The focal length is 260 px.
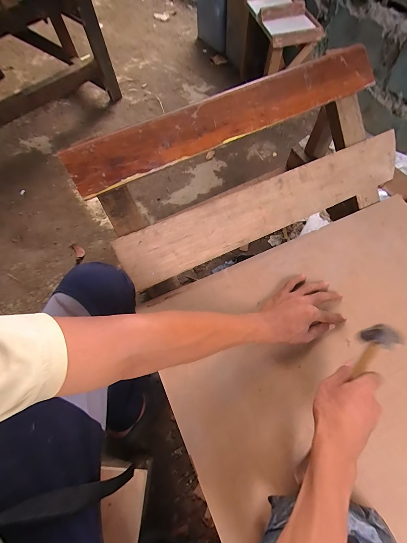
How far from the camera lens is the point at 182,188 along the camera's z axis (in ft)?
3.539

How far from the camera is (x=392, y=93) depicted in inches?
40.79

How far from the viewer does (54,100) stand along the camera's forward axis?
4.060 feet

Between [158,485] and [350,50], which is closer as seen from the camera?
[350,50]

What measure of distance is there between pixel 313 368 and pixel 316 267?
0.635ft

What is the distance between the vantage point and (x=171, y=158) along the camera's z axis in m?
0.475

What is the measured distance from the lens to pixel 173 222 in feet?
1.562

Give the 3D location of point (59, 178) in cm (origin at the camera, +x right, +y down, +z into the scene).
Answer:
(-58.9, -38.0, 107.5)

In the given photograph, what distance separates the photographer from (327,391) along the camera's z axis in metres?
0.351

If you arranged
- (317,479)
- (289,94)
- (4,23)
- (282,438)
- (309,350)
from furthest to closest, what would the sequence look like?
1. (4,23)
2. (289,94)
3. (309,350)
4. (282,438)
5. (317,479)

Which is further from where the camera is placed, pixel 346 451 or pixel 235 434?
pixel 235 434

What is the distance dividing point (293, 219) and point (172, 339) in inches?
14.62

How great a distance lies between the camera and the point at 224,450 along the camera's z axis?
1.332ft

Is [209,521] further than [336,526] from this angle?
Yes

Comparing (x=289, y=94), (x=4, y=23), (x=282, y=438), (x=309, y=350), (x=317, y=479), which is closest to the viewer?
(x=317, y=479)

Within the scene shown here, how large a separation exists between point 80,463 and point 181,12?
2.571 meters

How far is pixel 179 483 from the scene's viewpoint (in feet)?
2.180

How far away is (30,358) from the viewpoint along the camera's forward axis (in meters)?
0.212

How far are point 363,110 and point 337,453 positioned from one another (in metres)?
1.368

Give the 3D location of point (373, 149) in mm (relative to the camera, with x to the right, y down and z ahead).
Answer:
(371, -265, 571)

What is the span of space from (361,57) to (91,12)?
161.3 cm

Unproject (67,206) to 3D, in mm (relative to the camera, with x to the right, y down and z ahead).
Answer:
(-534, -257, 1030)

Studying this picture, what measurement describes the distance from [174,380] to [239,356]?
11.8 cm
